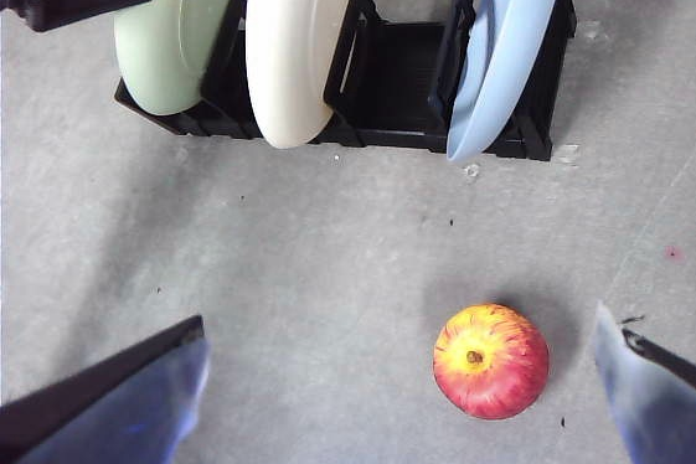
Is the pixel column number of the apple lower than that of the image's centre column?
No.
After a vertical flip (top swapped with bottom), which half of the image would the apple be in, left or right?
Right.
